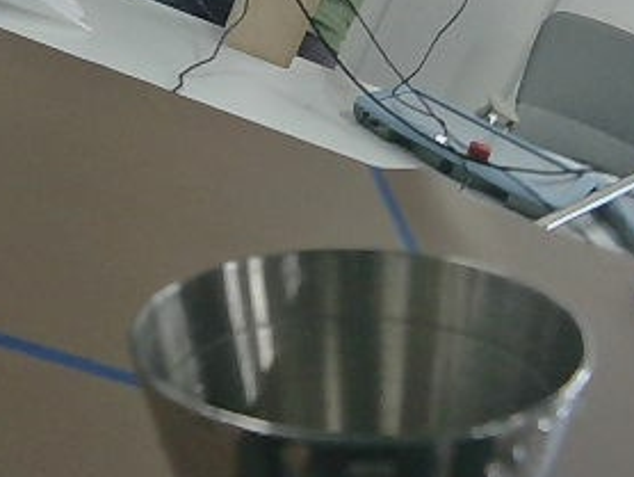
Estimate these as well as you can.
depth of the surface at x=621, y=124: 253.8 centimeters
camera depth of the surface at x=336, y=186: 77.8 centimeters
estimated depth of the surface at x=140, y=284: 53.4 centimeters
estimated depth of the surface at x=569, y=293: 78.4 centimeters
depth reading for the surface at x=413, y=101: 142.1 centimeters
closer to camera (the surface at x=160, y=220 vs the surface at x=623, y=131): the surface at x=160, y=220
